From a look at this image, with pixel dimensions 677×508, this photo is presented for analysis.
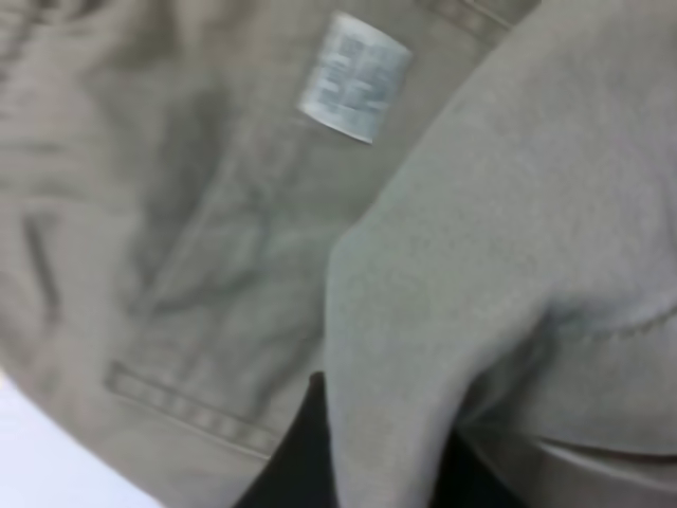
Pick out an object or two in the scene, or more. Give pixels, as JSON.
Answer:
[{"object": "label", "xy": [352, 75]}]

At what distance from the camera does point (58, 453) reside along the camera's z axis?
20.5 centimetres

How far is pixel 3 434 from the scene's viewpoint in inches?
8.11

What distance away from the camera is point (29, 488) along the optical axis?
0.673 feet

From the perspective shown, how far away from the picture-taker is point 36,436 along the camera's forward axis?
206 mm

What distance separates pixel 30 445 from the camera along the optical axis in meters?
0.206

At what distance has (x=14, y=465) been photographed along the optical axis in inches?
8.09

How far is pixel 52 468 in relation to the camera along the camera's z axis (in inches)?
8.07
